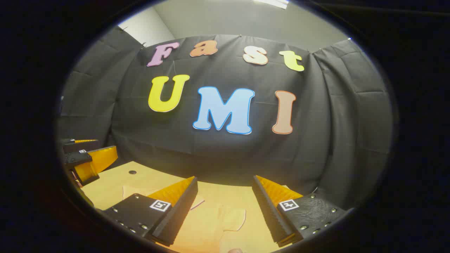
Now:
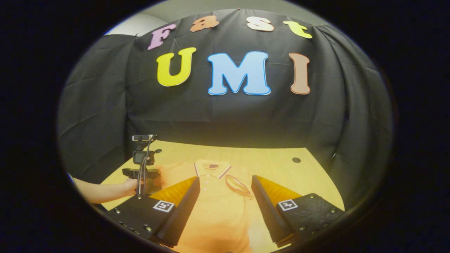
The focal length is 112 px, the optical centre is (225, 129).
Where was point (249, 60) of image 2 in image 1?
[236, 98]
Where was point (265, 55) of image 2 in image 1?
[252, 94]
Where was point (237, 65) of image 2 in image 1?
[224, 102]
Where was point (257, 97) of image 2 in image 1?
[238, 136]
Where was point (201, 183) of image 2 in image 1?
hidden
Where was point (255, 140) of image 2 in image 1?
[232, 177]
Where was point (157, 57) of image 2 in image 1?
[153, 77]
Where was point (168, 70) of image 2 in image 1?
[159, 94]
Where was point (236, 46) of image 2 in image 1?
[227, 80]
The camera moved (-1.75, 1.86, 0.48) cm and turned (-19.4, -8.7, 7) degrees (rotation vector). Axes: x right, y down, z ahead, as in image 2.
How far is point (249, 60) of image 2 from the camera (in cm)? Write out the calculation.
Same point in image 1: (236, 98)
Lens distortion: too large to triangulate
Depth ≈ 51.0 cm
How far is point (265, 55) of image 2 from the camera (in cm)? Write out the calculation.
Same point in image 1: (252, 94)
Lens distortion: too large to triangulate
Depth ≈ 48.0 cm
